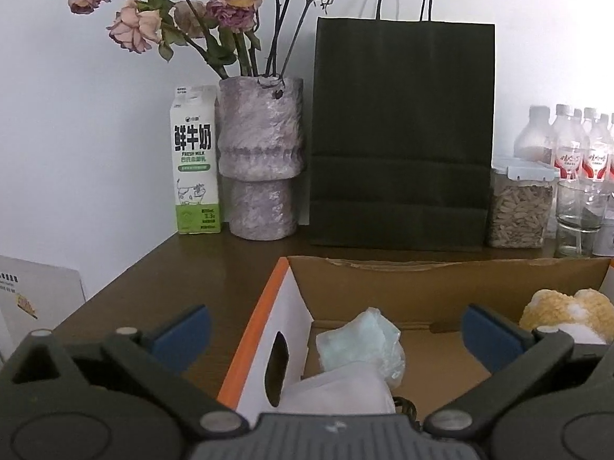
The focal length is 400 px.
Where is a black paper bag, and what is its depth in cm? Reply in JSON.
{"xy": [401, 137], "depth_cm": 53.2}
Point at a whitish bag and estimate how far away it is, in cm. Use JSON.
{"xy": [341, 395], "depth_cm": 19.6}
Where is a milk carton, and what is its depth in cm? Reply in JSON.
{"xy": [196, 163], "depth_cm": 58.4}
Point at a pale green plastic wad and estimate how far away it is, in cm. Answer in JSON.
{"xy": [362, 347], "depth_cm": 24.7}
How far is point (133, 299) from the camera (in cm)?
39.5
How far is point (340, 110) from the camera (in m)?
0.533
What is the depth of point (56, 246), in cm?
76.9
